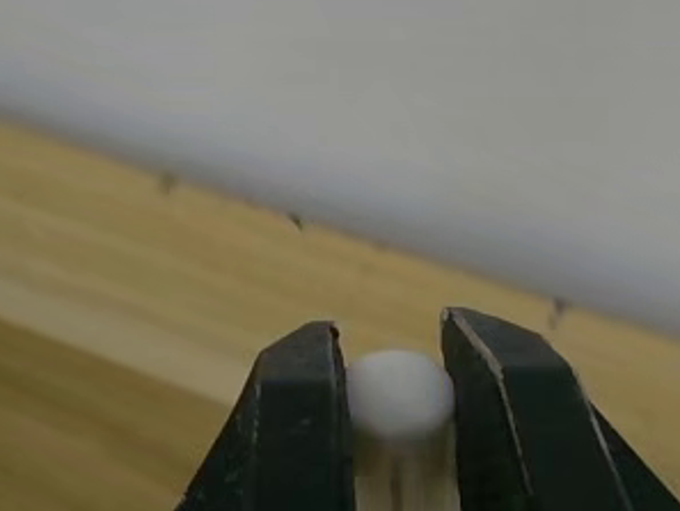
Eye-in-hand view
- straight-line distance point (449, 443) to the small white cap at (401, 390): 0.7 centimetres
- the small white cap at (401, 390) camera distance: 9.0 centimetres
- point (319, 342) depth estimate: 9.0 centimetres
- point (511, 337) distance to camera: 8.8 centimetres
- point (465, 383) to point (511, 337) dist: 0.6 centimetres
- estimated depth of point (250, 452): 7.3 centimetres
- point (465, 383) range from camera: 8.9 centimetres
